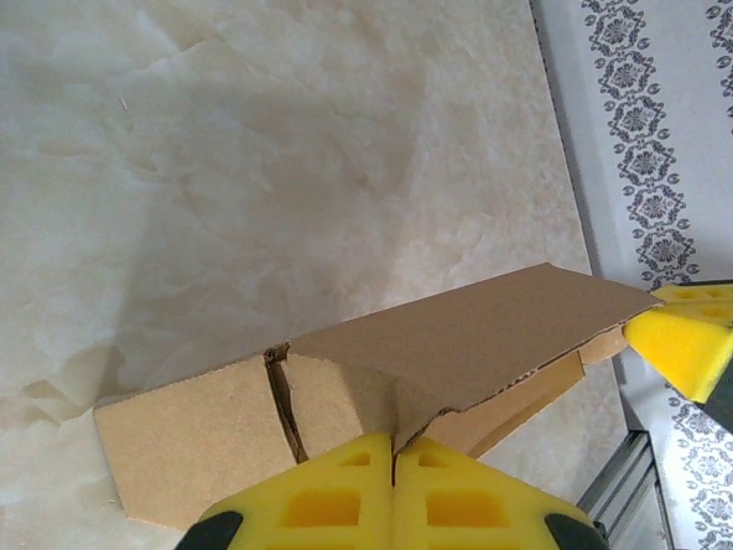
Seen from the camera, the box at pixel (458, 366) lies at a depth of 11 cm.
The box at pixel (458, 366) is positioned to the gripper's right.
